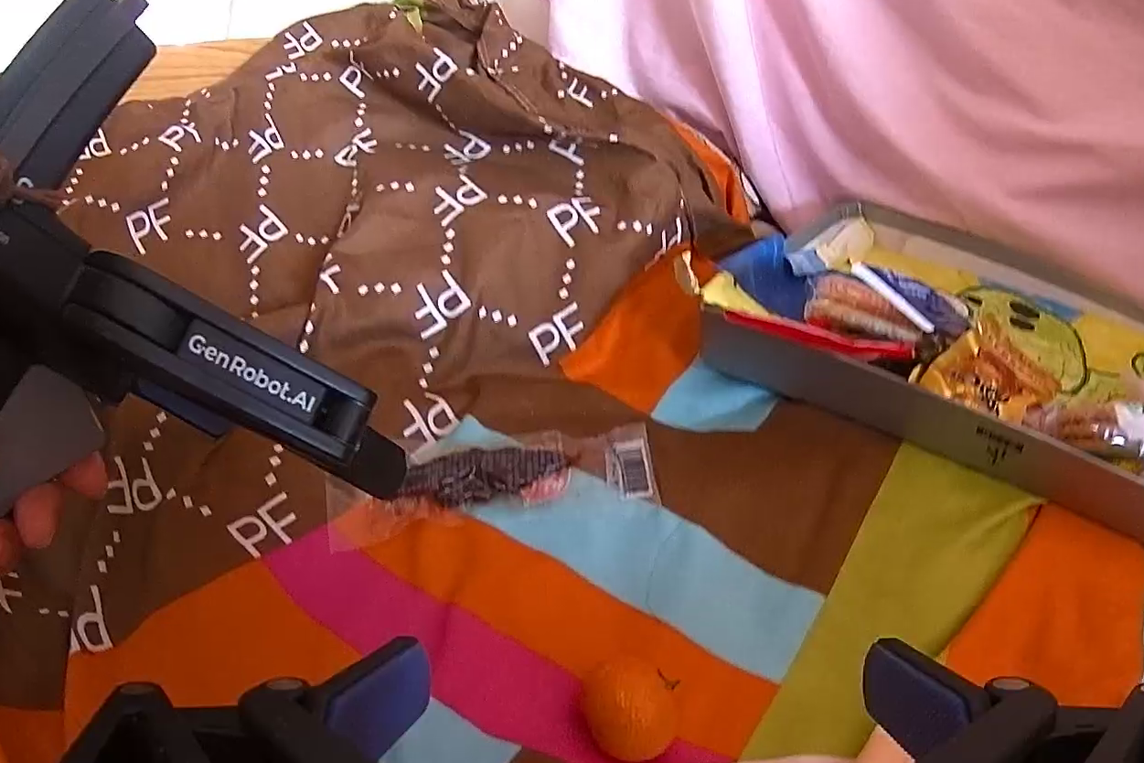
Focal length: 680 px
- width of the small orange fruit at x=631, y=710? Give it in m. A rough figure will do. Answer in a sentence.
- For the small orange fruit at x=631, y=710, the width is 0.03 m.
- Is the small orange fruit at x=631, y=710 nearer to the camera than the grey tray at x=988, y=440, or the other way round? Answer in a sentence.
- Of the grey tray at x=988, y=440 and the small orange fruit at x=631, y=710, the one in front from the camera's view is the small orange fruit.
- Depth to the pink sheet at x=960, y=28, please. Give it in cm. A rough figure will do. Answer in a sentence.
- Along the camera's viewing axis, the pink sheet at x=960, y=28 is 40 cm out.
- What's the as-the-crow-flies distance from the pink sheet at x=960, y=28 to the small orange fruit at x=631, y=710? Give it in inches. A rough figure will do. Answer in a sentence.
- Taking depth into account, the pink sheet at x=960, y=28 and the small orange fruit at x=631, y=710 are 21 in apart.
